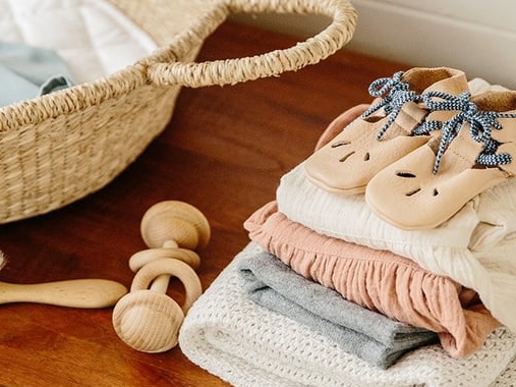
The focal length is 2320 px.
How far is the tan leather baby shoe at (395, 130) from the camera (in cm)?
138.3
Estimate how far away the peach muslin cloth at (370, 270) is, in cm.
132.6
